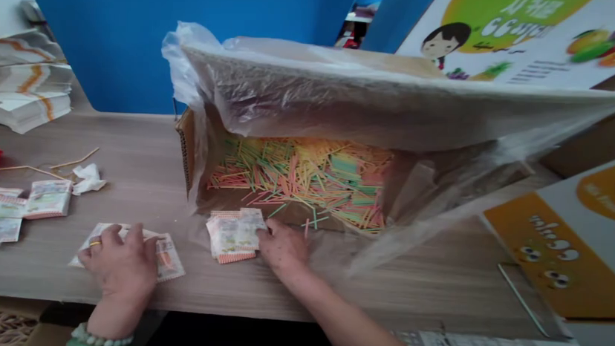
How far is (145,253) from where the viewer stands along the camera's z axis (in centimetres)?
25.6

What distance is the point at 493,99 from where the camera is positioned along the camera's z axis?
258 millimetres

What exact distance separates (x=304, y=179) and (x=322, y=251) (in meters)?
0.191

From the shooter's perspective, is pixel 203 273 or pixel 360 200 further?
pixel 360 200

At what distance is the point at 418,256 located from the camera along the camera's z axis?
0.499 metres

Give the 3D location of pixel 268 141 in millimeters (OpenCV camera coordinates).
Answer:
(-86, -90, 522)

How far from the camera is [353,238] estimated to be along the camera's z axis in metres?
0.457

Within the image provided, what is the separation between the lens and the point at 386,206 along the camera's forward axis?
1.753ft

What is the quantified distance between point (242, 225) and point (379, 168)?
0.331 m

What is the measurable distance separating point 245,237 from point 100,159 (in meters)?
0.413

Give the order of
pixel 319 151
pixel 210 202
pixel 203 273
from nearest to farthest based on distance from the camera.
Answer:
pixel 203 273 → pixel 210 202 → pixel 319 151

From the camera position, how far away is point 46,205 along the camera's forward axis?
291 mm

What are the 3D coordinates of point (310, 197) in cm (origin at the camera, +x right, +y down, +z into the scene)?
(0.5, 6.8, 49.9)

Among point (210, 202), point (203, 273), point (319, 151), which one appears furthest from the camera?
point (319, 151)

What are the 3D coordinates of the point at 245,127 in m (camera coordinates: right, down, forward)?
(-0.060, -0.059, 0.229)

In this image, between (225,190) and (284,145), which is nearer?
(225,190)

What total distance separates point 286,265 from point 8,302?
506 mm

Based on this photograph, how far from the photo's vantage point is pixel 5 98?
1.281 feet

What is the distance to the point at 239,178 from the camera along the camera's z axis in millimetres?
481

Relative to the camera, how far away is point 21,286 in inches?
8.49

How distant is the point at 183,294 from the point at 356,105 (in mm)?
385

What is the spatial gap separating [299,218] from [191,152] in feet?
0.921

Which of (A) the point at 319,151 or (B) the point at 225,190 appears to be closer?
(B) the point at 225,190
